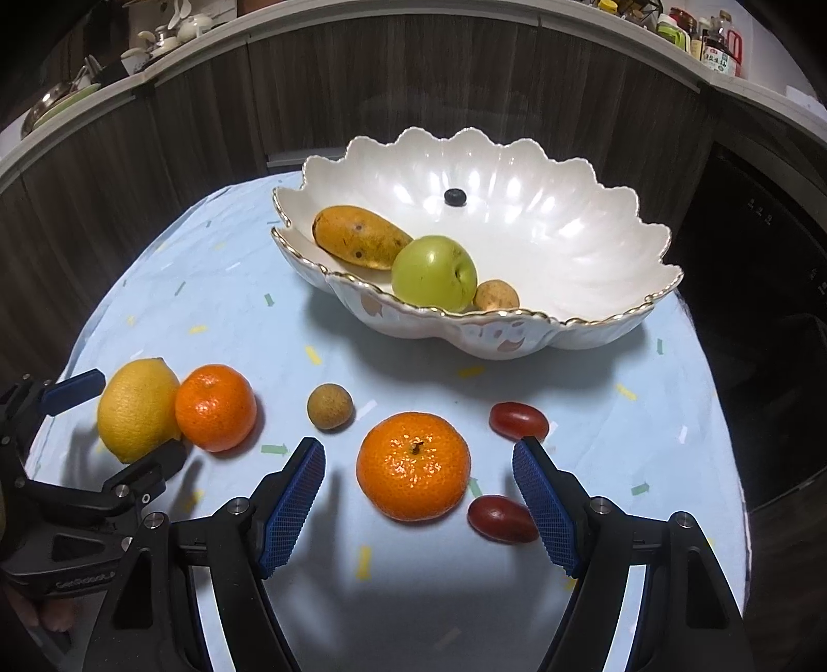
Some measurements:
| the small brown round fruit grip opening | 1 in |
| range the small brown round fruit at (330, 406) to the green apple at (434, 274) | 3 in |
